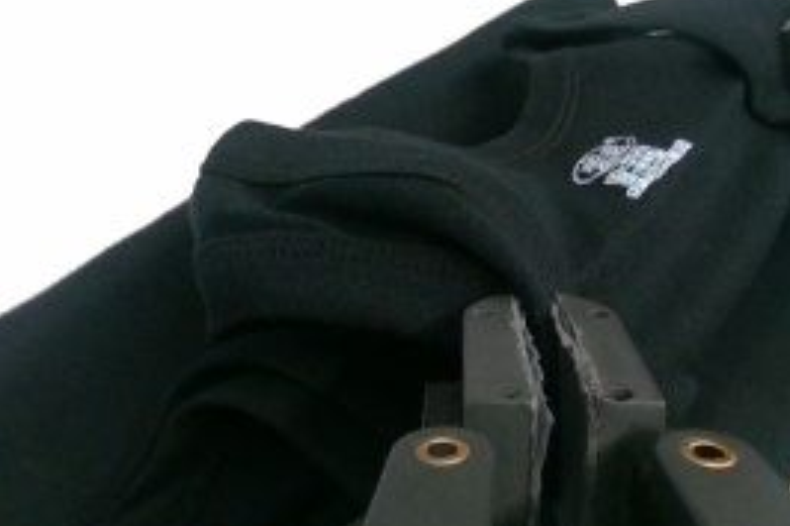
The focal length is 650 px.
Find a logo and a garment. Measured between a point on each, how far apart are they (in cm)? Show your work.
Logo: pixel (628, 161), depth ≈ 17.2 cm
Garment: pixel (417, 203), depth ≈ 11.7 cm
Gap in the image plane ≈ 5.5 cm
Depth gap = 17.2 - 11.7 = 5.5 cm
Total distance = sqrt(gap in the image plane^2 + depth gap^2) = sqrt(5.5^2 + 5.5^2) = 7.8 cm
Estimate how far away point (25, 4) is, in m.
0.22
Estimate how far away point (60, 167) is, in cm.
19.4
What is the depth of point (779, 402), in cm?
23.9
